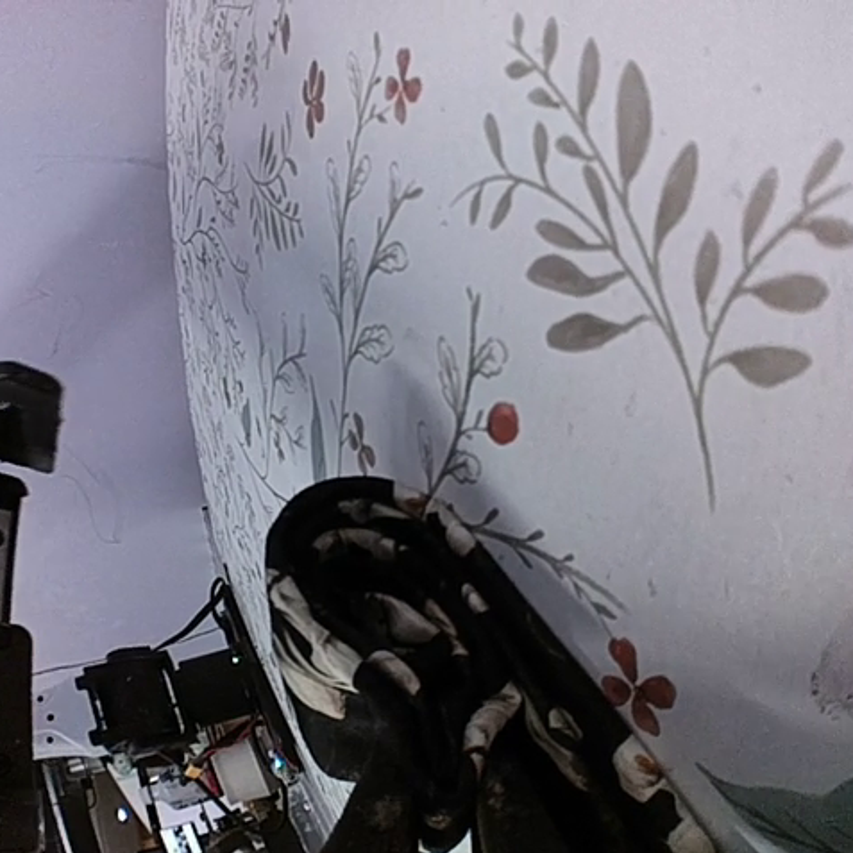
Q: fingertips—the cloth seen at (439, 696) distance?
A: 21mm.
